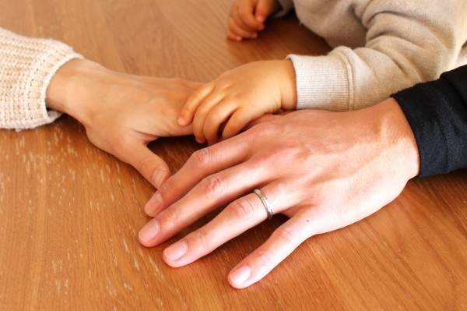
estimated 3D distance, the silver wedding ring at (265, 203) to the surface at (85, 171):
5.6 inches.
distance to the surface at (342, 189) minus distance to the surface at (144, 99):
-3.4 inches.
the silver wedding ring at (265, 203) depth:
19.2 inches.
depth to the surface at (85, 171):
21.5 inches.
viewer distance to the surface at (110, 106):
22.9 inches.
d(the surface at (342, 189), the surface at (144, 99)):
7.0 inches.
